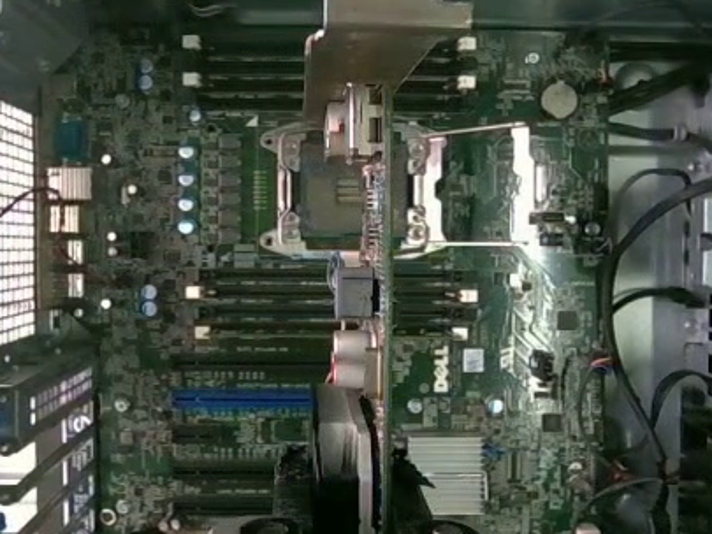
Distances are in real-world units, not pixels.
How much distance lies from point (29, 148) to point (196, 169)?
0.087 meters

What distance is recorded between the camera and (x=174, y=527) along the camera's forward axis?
1.233ft

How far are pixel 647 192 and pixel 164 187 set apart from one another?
0.896ft

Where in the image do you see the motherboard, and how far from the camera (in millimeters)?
[231,313], 381 millimeters

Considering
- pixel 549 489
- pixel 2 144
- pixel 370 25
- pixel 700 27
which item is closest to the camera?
pixel 370 25

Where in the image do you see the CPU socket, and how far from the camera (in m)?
(292,190), 0.382 m

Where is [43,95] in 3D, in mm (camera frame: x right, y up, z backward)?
(-159, 87, -342)

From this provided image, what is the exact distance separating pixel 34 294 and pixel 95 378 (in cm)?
6.5

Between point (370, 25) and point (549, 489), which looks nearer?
point (370, 25)

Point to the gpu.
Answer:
(354, 280)

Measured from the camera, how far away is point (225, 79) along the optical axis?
14.85 inches

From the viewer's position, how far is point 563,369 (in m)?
0.395

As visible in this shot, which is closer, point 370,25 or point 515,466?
point 370,25

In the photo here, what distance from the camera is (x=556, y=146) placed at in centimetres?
39.1

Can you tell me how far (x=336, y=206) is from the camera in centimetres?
38.3

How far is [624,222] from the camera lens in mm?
400

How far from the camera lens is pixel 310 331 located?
385 millimetres

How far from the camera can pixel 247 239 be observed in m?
0.383

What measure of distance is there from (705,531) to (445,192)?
8.29 inches

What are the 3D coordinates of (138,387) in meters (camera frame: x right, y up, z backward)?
(-0.123, -0.068, -0.383)
